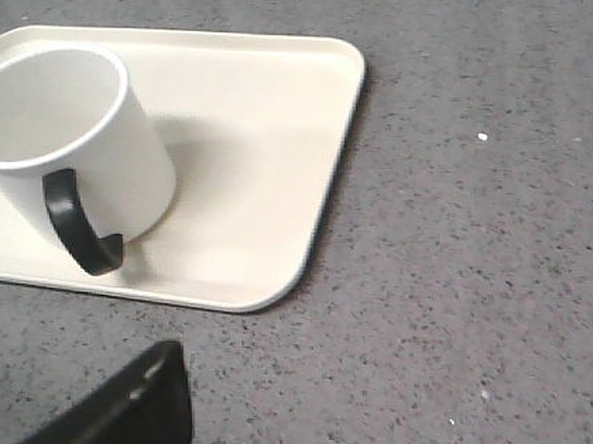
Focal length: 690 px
the handle left or right of hand	left
fingertips to the handle along approach axis	22 centimeters
